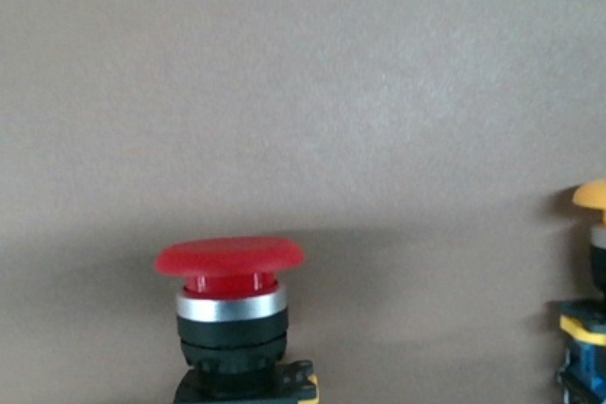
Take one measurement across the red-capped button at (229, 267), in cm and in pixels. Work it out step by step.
Physical span ≈ 3.6 cm
Opposite edges: (158, 272), (297, 264)
Apparent span = √((297 - 158)² + (272 - 264)²) = 139 px
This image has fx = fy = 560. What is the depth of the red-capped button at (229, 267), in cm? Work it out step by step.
Distance from the camera = focal length · physical span / apparent span = 560 · 3.6 / 139 = 14.5 cm
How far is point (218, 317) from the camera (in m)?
0.14
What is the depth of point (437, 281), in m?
0.18
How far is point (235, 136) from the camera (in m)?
0.18
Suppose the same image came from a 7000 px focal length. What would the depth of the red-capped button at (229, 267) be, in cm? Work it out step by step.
Distance from the camera = focal length · physical span / apparent span = 7000 · 3.6 / 139 = 181.3 cm
